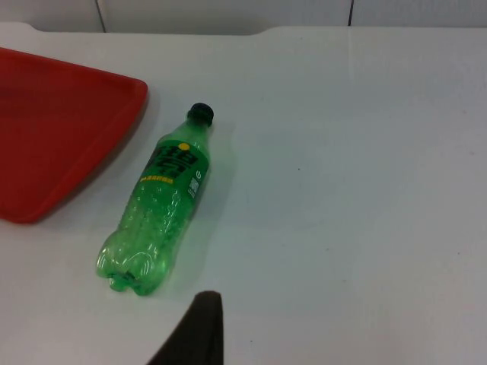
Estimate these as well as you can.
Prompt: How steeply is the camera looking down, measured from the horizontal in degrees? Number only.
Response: 48

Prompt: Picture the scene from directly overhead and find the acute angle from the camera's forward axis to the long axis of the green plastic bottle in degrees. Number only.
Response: 20

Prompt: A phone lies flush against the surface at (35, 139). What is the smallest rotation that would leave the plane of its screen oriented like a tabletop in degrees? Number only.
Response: 1

